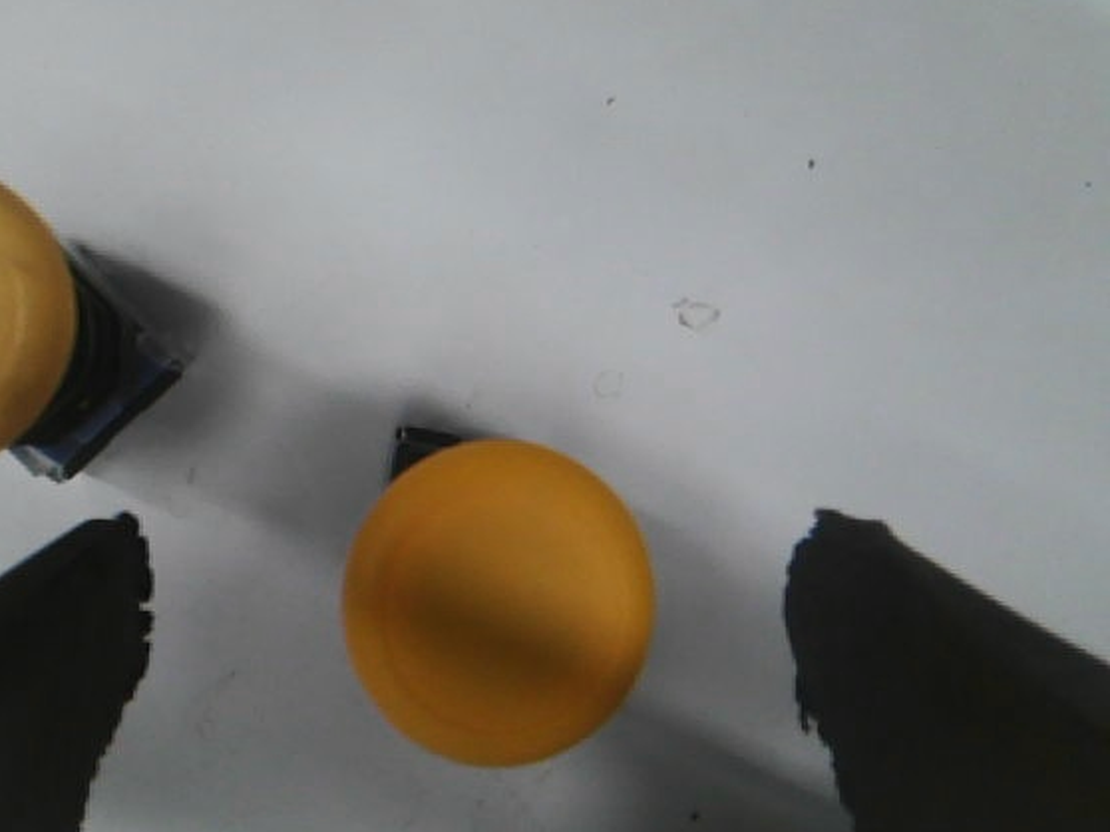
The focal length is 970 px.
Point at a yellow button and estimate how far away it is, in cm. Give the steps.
Location: (500, 600)
Edges: (476, 765), (520, 440)
Span in pixels = sqrt((520 - 476)^2 + (765 - 440)^2) = 328 px
Physical span: about 3.9 cm
Distance = focal length * physical span / span in pixels = 970 * 3.9 / 328 = 11.5 cm
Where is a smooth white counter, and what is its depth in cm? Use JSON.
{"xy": [532, 148], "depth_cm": 20.0}
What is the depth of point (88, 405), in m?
0.152
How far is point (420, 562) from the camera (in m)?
0.117
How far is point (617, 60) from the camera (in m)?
0.204
